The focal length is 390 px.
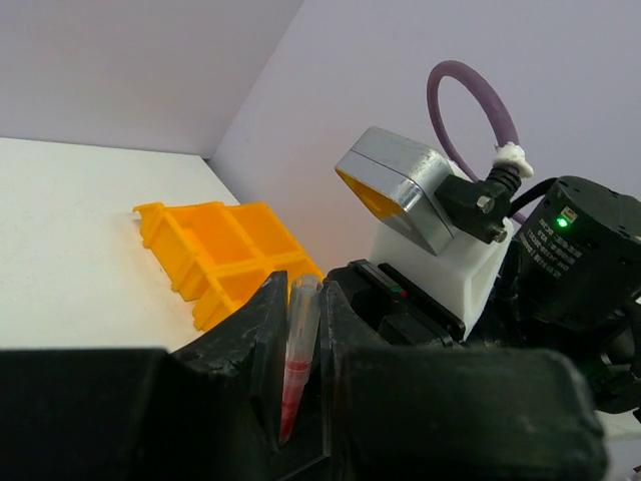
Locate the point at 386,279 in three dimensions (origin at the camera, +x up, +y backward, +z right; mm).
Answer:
(-14, -162, 27)

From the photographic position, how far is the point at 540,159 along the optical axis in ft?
2.017

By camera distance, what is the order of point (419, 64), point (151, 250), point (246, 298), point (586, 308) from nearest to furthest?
point (586, 308) < point (151, 250) < point (246, 298) < point (419, 64)

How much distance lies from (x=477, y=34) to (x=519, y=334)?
614 mm

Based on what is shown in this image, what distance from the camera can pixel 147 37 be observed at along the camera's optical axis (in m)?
0.626

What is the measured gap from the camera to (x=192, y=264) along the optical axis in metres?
0.548

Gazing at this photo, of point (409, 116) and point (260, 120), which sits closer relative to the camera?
point (409, 116)

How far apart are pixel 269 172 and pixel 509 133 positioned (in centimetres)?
76.7

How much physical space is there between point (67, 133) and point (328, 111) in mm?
471

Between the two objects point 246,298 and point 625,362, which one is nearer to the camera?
point 625,362

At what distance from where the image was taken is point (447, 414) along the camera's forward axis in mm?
31

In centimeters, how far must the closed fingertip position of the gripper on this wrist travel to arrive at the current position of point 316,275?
55.3

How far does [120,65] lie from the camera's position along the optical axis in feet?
2.082

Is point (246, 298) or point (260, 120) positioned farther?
point (260, 120)

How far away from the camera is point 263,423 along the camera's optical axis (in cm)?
8.4

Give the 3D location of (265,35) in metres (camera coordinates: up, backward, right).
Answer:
(0.417, -0.782, -0.109)

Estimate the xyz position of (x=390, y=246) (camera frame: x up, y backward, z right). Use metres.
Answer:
(-0.001, -0.170, 0.030)

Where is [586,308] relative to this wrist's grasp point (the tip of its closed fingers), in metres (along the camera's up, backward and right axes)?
(-0.012, -0.023, 0.124)

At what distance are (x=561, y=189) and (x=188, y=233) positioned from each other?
0.584m

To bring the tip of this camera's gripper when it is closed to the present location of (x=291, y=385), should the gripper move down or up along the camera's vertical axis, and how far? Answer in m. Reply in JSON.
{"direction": "down", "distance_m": 0.034}

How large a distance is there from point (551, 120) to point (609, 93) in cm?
7.7

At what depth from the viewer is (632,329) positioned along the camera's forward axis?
7.92 inches

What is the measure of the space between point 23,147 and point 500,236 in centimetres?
68.0

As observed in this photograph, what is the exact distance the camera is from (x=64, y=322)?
431 mm

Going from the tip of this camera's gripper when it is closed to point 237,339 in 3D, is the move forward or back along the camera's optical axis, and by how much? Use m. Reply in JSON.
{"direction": "back", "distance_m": 0.063}

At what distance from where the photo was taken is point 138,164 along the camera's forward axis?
71.6 centimetres

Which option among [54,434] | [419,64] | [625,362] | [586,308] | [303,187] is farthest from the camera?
[303,187]
